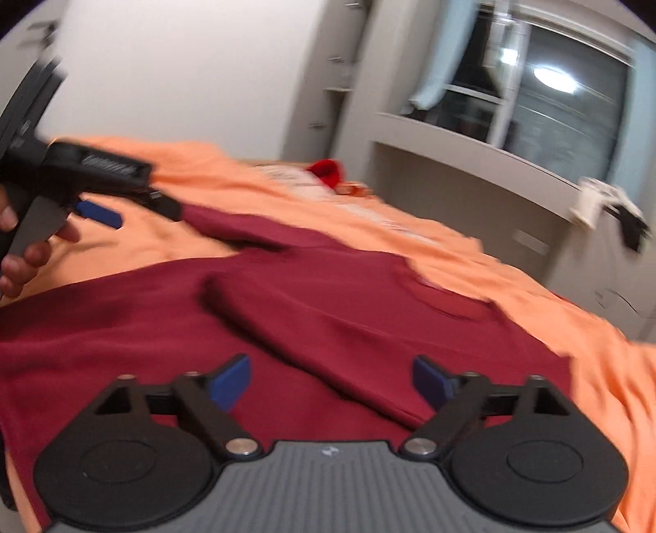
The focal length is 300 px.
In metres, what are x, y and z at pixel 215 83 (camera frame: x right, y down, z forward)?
(-0.686, -1.194, 1.407)

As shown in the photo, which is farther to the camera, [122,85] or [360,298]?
[122,85]

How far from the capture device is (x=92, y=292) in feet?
0.63

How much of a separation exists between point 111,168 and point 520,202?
2.27 m

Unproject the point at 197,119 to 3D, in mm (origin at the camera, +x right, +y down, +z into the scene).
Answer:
(-795, -982, 1473)

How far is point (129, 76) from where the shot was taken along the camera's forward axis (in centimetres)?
100.4

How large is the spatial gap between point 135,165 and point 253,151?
1948 millimetres

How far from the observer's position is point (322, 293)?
31.6cm

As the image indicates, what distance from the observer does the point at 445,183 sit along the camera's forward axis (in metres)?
2.11

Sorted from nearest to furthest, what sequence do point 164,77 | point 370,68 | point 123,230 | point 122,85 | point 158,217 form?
point 123,230 → point 158,217 → point 122,85 → point 164,77 → point 370,68

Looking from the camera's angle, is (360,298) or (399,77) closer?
(360,298)

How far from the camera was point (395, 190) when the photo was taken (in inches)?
93.34

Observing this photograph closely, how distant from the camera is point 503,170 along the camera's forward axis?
1403 millimetres

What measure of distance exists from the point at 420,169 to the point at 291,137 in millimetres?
1023

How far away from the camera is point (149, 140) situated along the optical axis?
4.344 ft

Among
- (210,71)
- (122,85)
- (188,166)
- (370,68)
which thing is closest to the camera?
(188,166)

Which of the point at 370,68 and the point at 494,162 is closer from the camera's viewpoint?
the point at 494,162

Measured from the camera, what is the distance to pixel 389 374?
0.22m

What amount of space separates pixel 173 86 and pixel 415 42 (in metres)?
1.63

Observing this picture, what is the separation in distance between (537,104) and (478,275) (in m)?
2.27

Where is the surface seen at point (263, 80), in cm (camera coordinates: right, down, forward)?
(-44.5, -133.1, 160.6)

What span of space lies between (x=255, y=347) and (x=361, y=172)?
1.92 meters

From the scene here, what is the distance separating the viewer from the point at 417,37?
1564mm
